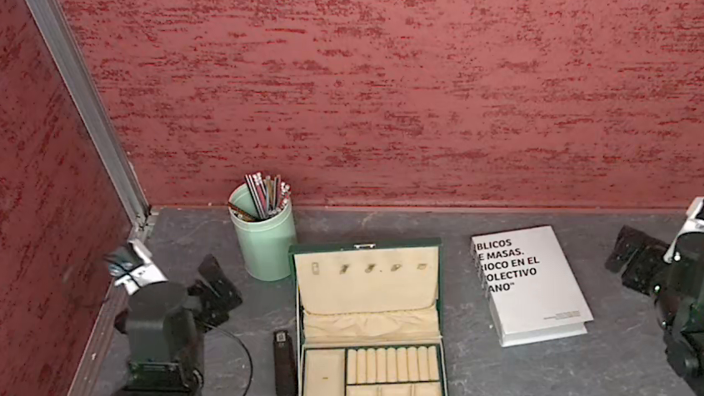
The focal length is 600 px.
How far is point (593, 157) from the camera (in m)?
1.171
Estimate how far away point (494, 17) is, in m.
0.944
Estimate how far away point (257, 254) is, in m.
1.048
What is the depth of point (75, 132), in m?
1.047
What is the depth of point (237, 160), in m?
1.178
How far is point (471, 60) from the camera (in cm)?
100.6
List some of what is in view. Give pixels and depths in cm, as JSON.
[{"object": "coloured pencils bundle", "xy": [269, 194], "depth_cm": 105.7}]
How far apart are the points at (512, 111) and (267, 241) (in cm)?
49.4
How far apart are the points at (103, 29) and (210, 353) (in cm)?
55.0
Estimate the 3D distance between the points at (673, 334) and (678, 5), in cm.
57.5
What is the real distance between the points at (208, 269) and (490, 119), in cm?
60.6
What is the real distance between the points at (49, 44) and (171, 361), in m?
0.660
